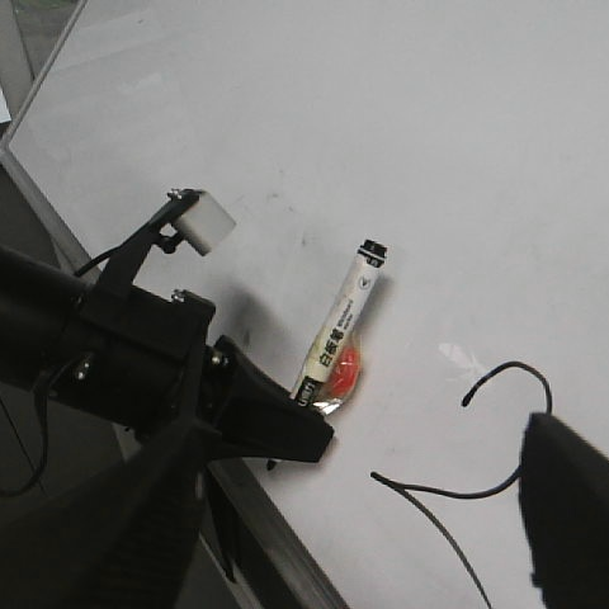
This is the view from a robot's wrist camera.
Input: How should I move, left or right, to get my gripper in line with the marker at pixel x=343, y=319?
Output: To line up with the marker at pixel x=343, y=319, the gripper must shift left.
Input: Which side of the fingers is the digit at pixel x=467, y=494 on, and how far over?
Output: The off-center distance of the digit at pixel x=467, y=494 from the gripper centerline is 0.05 m right.
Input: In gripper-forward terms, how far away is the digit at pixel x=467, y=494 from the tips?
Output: Counting only the direction the gripper points, the digit at pixel x=467, y=494 is ahead of the jaw tips by 0.14 m.
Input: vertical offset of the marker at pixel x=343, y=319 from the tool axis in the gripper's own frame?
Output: In the gripper frame, the vertical correction needed to align with the marker at pixel x=343, y=319 is 0.06 m down.
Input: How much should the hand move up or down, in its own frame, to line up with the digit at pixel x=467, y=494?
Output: In the tool frame, the up-or-down offset from the tool line to the digit at pixel x=467, y=494 is 0.12 m down.
